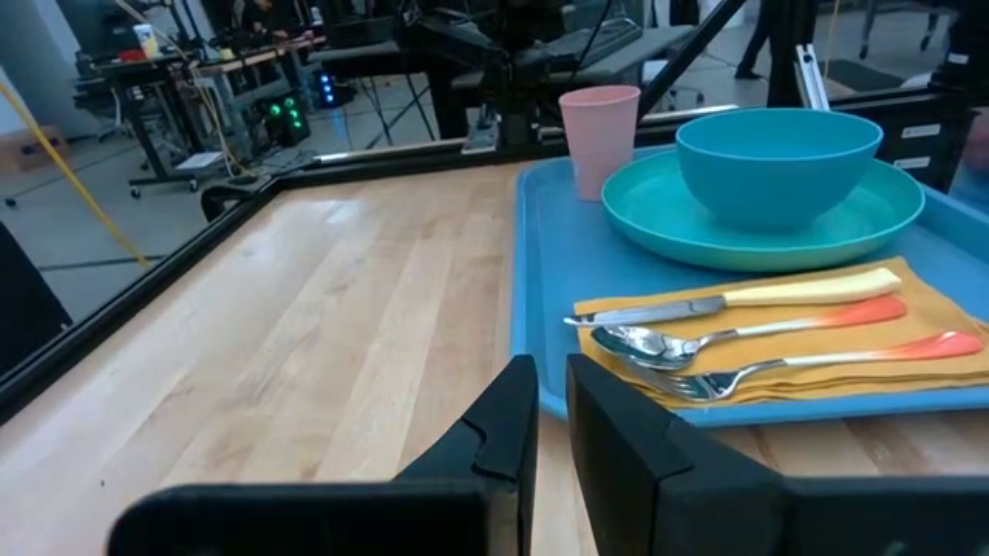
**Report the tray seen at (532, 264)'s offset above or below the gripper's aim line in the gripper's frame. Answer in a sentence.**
Go 7.2 centimeters down.

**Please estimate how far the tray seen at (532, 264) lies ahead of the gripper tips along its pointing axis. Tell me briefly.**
Looks like 30.2 centimeters.

